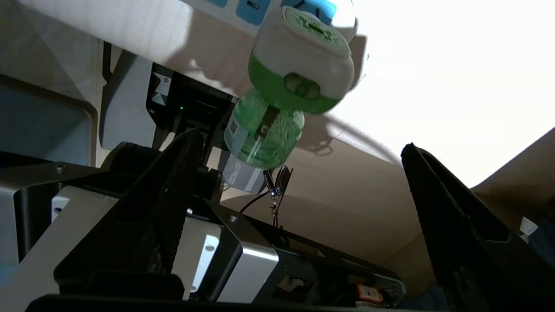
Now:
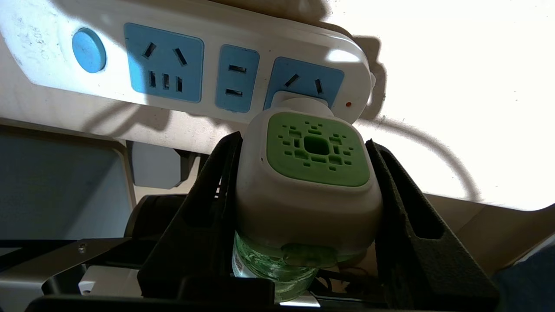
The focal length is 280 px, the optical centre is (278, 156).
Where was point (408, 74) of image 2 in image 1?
[390, 39]
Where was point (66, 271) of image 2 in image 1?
[41, 185]
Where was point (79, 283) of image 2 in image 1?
[53, 199]
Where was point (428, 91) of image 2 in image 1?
[402, 58]
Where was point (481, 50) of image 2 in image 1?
[444, 30]
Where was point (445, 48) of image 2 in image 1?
[420, 23]
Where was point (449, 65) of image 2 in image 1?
[420, 38]
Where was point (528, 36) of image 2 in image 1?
[477, 27]
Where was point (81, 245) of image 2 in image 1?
[59, 165]
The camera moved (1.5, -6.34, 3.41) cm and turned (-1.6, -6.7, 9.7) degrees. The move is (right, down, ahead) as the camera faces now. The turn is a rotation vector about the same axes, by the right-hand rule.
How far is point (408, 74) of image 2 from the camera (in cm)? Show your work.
In image 1: (390, 39)
Lens distortion: small
Without the rotation = (390, 39) rotated by (1.6, 6.7, -9.7) degrees = (408, 2)
Disparity in y = 2 - 74 = -72 px
Pixels from centre = 2 - 156 = -154 px
Depth = (focal length · move down - pixels from centre · move ahead) / disparity = (280 · (-6.34) - (-154) · 3.41) / (-72) = (-1775.2 - (-525.14)) / (-72) = -1250.06 / (-72) = 17.4 cm
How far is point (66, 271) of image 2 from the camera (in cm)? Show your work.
In image 1: (41, 185)
Lens distortion: small
Without the rotation = (41, 185) rotated by (1.6, 6.7, -9.7) degrees = (100, 209)
Disparity in y = 209 - 271 = -62 px
Pixels from centre = 209 - 156 = 53 px
Depth = (focal length · move down - pixels from centre · move ahead) / disparity = (280 · (-6.34) - 53 · 3.41) / (-62) = (-1775.2 - 180.73) / (-62) = -1955.93 / (-62) = 31.5 cm
